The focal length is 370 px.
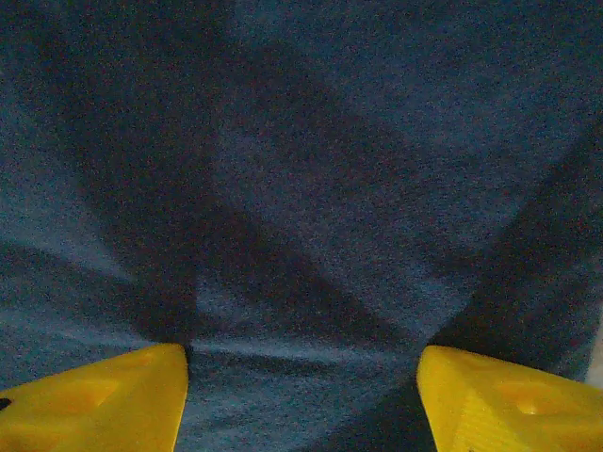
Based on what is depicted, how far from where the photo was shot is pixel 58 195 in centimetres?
7.9

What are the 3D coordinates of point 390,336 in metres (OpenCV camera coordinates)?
(0.021, 0.027, 0.089)

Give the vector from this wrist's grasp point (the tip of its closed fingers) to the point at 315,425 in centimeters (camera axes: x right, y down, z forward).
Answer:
(0.2, 2.1, 0.9)

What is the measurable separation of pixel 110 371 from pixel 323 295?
0.047 metres

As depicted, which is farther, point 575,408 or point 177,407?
point 177,407

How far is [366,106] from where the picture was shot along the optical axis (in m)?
0.069

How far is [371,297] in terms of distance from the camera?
85mm

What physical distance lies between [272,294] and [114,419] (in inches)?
1.51

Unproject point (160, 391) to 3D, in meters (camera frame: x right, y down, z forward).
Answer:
(-0.031, 0.036, 0.079)

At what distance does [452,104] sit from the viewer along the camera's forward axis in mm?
68

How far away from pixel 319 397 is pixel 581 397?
58 mm

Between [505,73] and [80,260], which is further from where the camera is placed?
[80,260]

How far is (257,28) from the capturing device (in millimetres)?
65

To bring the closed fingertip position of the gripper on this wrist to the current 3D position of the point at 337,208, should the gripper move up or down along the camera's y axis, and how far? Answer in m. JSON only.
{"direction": "up", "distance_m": 0.038}

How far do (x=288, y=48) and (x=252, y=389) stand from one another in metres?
0.083

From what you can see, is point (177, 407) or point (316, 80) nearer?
point (316, 80)

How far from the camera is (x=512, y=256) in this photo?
7.9cm

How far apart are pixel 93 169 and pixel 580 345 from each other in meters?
0.117

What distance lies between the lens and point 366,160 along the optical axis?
2.86 inches

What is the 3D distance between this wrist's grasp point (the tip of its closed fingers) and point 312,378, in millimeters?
6

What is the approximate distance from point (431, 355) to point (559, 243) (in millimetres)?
37

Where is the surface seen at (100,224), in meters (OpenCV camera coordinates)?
(-0.046, 0.000, 0.082)

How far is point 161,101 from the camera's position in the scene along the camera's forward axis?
0.070m

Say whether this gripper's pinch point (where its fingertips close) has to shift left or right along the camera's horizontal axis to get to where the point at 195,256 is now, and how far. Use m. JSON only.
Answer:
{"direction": "left", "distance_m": 0.025}

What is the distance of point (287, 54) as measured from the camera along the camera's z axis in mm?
66
